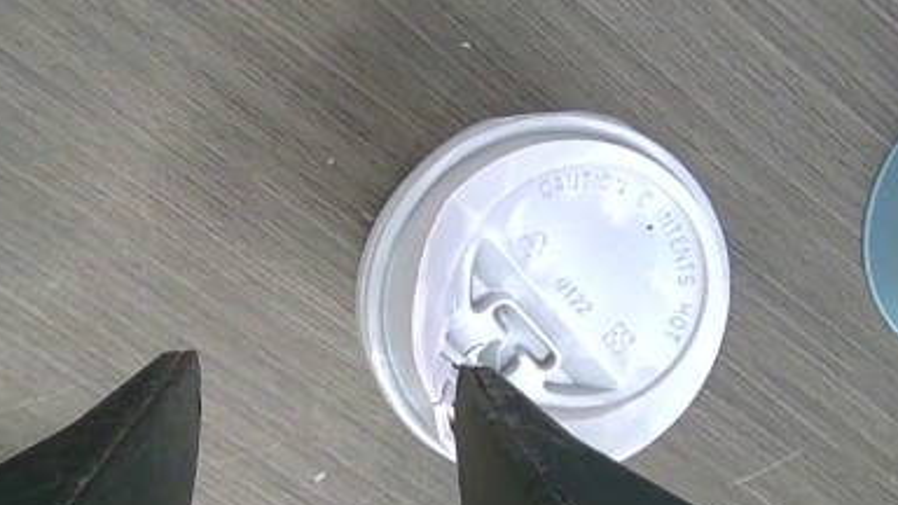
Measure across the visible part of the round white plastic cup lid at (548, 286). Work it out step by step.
True size ≈ 8.7 cm
Edge pixels: (356, 286), (730, 286)
Apparent size = 730 - 356 = 374 px
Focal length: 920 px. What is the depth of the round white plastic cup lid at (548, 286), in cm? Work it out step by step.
Distance = focal length * true size / apparent size = 920 * 8.7 / 374 = 21.4 cm
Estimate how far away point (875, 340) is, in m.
0.334
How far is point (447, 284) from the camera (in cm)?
20.4
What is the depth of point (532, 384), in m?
0.214
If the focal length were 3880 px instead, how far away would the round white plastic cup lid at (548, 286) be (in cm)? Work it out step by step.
Distance = focal length * true size / apparent size = 3880 * 8.7 / 374 = 90.3 cm
